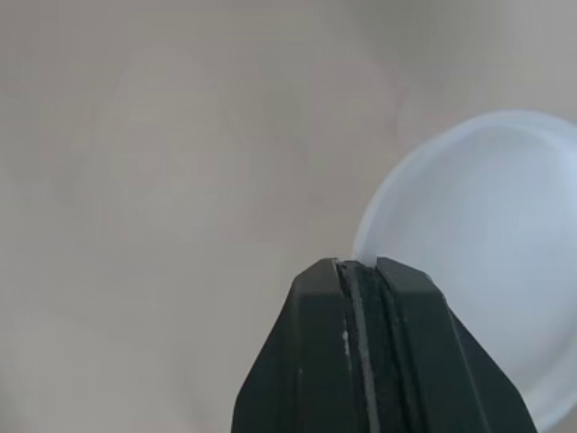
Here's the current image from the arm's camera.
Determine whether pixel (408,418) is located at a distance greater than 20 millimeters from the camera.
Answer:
Yep
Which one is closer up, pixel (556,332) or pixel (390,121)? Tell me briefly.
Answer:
The nearer one is pixel (556,332).
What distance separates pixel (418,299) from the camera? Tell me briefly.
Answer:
Roughly 72 millimeters.
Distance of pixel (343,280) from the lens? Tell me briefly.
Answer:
Roughly 78 millimeters from the viewpoint.
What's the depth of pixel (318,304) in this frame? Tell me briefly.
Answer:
Roughly 72 millimeters.
